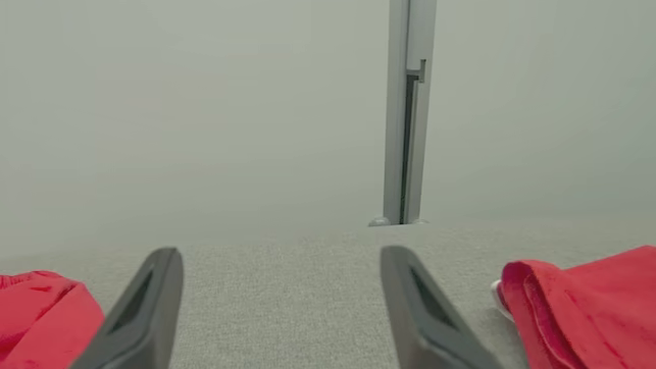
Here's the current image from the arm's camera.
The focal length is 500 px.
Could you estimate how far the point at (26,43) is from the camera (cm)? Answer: 72.3 centimeters
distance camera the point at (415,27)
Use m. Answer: 0.779 meters
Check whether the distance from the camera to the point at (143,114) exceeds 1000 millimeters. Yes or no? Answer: no
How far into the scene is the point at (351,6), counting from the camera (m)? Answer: 0.770 meters
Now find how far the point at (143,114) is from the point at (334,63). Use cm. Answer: 30.8 centimeters
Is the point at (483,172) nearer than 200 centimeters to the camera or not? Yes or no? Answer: yes
